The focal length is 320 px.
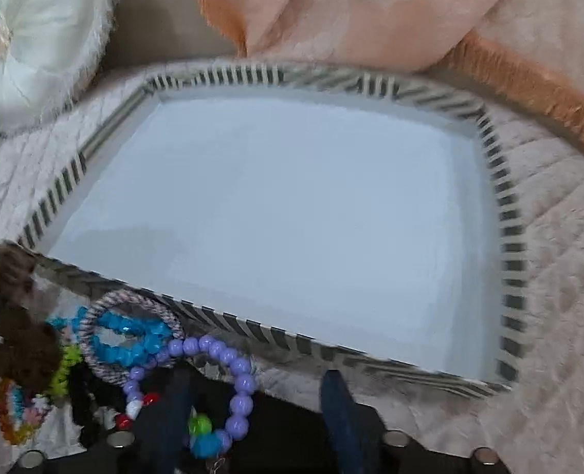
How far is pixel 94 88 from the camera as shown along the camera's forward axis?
41.2 cm

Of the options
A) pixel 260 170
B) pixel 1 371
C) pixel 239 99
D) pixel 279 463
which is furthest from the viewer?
pixel 239 99

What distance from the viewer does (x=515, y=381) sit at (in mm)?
103

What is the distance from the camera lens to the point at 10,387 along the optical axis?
0.456 feet

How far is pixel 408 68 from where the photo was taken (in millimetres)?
308

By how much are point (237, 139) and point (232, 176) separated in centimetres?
4.5

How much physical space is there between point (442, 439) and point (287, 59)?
399 mm

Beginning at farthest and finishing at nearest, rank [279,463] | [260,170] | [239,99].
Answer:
[239,99], [260,170], [279,463]

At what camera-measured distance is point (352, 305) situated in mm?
166

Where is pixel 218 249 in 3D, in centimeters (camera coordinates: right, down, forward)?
(-4.5, 0.7, 19.2)

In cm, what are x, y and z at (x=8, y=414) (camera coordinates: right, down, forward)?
(-19.5, 11.3, 12.7)

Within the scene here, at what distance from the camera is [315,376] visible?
14.7 centimetres

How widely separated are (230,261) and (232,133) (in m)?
0.129

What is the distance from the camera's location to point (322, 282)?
17.5 cm

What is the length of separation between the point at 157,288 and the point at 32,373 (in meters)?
0.096

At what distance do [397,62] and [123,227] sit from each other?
32.3cm

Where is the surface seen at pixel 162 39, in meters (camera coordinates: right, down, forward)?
(-0.198, -0.346, 0.429)

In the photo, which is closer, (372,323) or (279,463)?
(279,463)

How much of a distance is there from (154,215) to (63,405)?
14.6 centimetres

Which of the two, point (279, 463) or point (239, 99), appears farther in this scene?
point (239, 99)

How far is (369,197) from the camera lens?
208mm

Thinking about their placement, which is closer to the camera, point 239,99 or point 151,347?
point 151,347

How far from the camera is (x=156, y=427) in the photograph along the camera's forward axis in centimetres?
7.1
